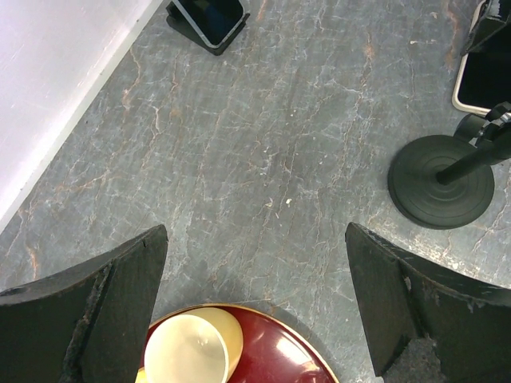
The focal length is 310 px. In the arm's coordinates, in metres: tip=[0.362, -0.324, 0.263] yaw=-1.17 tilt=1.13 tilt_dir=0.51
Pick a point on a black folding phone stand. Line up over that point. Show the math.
Black folding phone stand: pixel (441, 175)
Spot straight below the gripper: (303, 254)
Offset right in the image ≈ 0.156 m
Offset up in the image ≈ 0.082 m
Image right, in the arm's axes = (cos(yaw), sin(yaw)) = (cos(-1.17), sin(-1.17)) = (0.390, -0.921)
Image up, in the arm's axes = (-sin(yaw), cos(yaw)) = (0.921, 0.390)
Move = offset right * image right + offset up * image up = 0.156 * (0.390, -0.921) + 0.082 * (0.921, 0.390) = (0.136, -0.112) m
Goal = tip + move = (0.362, -0.324) + (0.136, -0.112) = (0.498, -0.436) m
Length of the move = sqrt(0.136^2 + (-0.112)^2) = 0.176 m
Lined up to begin with (within 0.02 m)? 0.176 >= 0.02, so no
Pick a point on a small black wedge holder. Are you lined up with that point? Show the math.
Small black wedge holder: pixel (211, 23)
Spot straight below the gripper: (303, 254)
Offset right in the image ≈ -0.104 m
Offset up in the image ≈ 0.300 m
Image right, in the arm's axes = (cos(yaw), sin(yaw)) = (cos(-1.17), sin(-1.17)) = (0.390, -0.921)
Image up, in the arm's axes = (-sin(yaw), cos(yaw)) = (0.921, 0.390)
Move = offset right * image right + offset up * image up = -0.104 * (0.390, -0.921) + 0.300 * (0.921, 0.390) = (0.236, 0.213) m
Goal = tip + move = (0.362, -0.324) + (0.236, 0.213) = (0.598, -0.111) m
Length of the move = sqrt(0.236^2 + 0.213^2) = 0.318 m
Lined up (within 0.02 m)? 0.318 >= 0.02, so no
